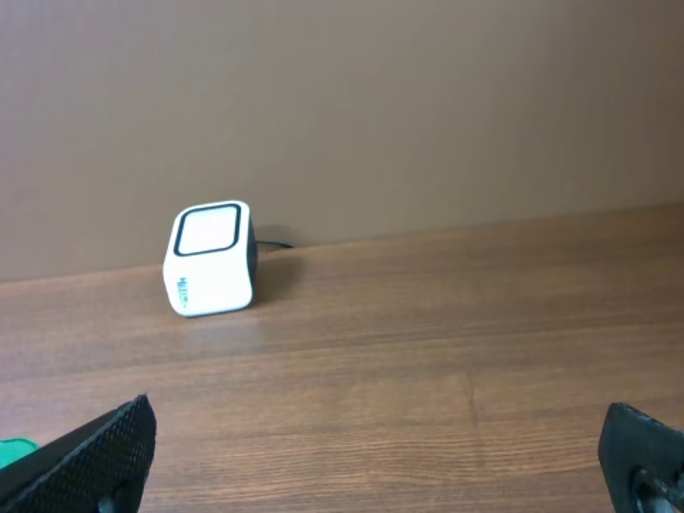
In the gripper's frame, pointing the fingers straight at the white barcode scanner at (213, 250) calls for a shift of 17.9 cm left and 12.9 cm down.
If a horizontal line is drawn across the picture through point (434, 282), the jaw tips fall below it.
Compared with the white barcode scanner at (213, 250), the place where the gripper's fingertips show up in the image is lower.
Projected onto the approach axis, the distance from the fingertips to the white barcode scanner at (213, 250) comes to 37.9 cm.
